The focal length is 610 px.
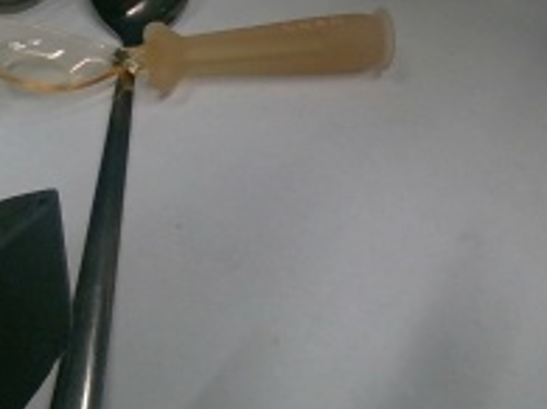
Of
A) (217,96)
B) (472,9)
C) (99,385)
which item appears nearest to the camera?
(99,385)

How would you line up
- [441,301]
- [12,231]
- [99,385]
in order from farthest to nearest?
1. [441,301]
2. [99,385]
3. [12,231]

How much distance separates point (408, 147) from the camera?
18.7 cm

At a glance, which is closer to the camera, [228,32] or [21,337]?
[21,337]

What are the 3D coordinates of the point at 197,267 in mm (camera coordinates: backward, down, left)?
(-154, 15, 19)

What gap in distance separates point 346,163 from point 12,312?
0.393 ft

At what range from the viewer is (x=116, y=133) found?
0.579ft

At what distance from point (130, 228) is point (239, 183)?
32mm

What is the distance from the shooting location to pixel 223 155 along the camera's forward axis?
0.177m

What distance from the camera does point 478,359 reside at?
0.145 meters

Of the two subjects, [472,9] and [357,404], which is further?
[472,9]

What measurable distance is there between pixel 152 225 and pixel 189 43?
65 millimetres

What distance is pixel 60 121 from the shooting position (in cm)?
17.9

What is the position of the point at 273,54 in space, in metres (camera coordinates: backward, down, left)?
(-0.195, -0.049, 0.000)

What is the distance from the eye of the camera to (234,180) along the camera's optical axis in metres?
0.172

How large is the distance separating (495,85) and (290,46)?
0.247 ft

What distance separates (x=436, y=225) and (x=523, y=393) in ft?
0.161

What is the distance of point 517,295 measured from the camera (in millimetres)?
157

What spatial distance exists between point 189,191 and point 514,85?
0.124m

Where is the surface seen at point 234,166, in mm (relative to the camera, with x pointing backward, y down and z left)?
(-175, -11, 11)

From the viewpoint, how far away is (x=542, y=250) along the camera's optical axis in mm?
167

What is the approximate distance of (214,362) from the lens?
0.139 m
